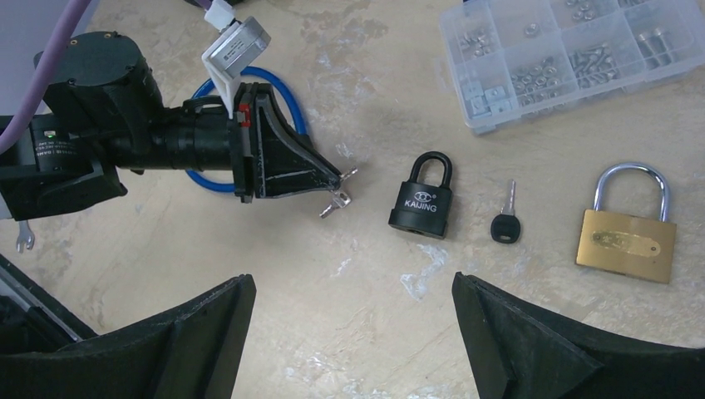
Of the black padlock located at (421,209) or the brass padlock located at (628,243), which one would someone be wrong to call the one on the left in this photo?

the brass padlock

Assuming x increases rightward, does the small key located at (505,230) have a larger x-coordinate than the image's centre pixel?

yes

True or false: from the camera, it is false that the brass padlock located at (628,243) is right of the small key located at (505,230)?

false

